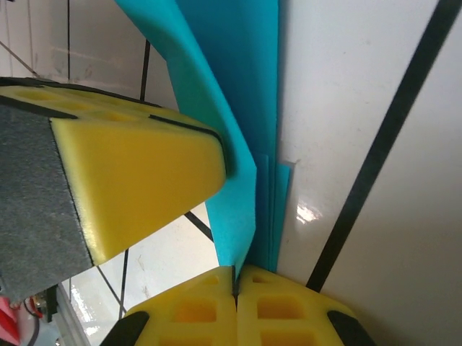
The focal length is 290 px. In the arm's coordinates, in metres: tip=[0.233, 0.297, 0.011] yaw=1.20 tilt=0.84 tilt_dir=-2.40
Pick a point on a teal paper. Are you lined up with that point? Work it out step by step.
Teal paper: at (159, 19)
Spot straight below the gripper: (244, 277)
Offset right in the picture ≈ -0.015 m
Offset up in the picture ≈ 0.081 m
Picture right, in the arm's axes = (cos(yaw), sin(yaw)) = (cos(1.20), sin(1.20)) = (0.362, 0.932)
Picture up, in the arm's axes = (-sin(yaw), cos(yaw)) = (-0.932, 0.362)
Move = offset right × picture right + offset up × picture up = -0.015 × (0.362, 0.932) + 0.081 × (-0.932, 0.362) = (-0.081, 0.015) m
Target = tip + move = (0.233, 0.297) + (-0.081, 0.015) = (0.152, 0.312) m
Distance to move = √((-0.081)² + 0.015²) = 0.082 m
Lined up (within 0.02 m)? 0.082 ≥ 0.02, so no
